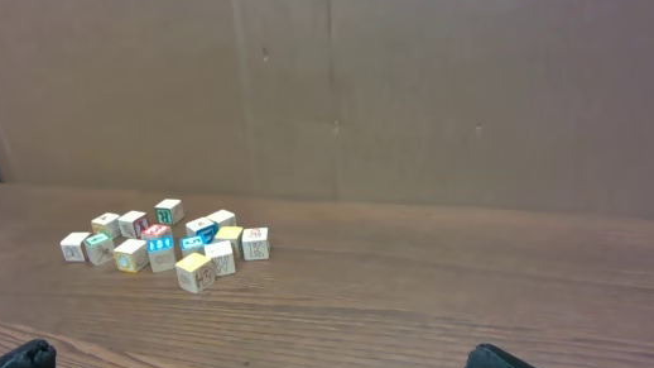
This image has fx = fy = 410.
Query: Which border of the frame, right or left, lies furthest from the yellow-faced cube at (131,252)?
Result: right
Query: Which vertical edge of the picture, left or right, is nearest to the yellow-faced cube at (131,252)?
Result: left
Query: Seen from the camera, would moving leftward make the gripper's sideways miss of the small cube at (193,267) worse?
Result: no
